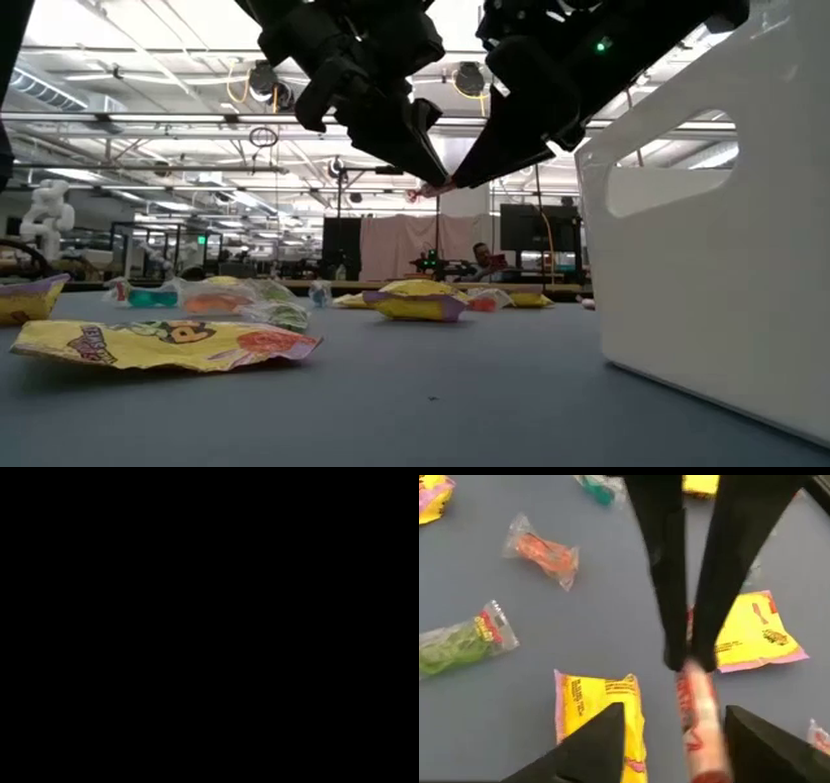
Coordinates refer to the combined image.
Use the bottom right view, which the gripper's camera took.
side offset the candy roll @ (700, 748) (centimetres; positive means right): +0.4
